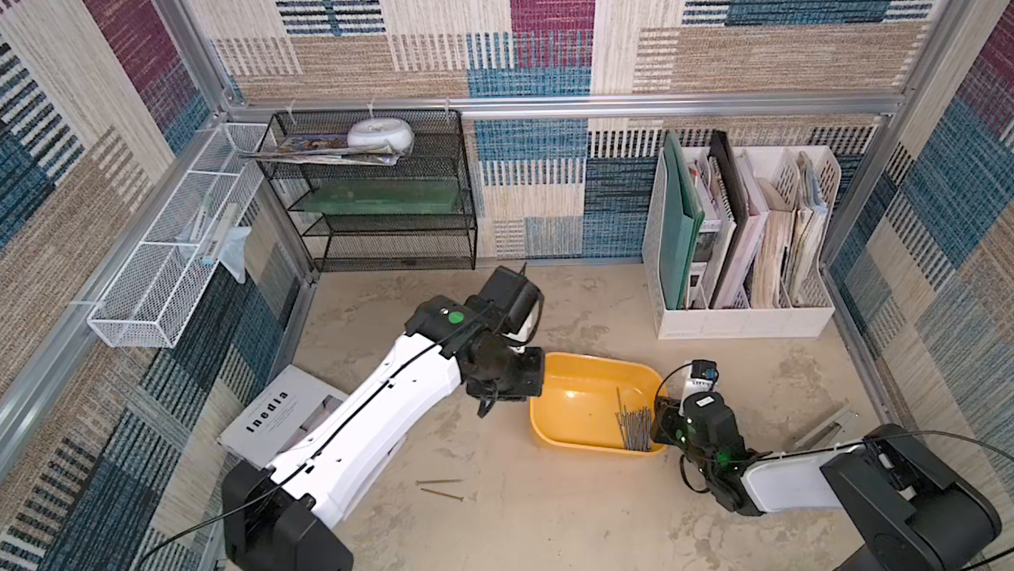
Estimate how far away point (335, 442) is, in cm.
45.8
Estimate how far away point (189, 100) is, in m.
0.876
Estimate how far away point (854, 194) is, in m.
1.104
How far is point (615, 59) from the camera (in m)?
0.914
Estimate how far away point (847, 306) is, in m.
1.195
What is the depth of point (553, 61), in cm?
91.0
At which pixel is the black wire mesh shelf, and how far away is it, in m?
(364, 190), 1.077 m
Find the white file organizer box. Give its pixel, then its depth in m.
(738, 240), 0.905 m
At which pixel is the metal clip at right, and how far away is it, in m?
(842, 427), 0.944 m
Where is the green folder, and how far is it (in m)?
(684, 213), 0.863 m
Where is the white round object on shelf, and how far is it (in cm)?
(381, 132), 90.1 cm
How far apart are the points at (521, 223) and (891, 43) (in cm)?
73.6
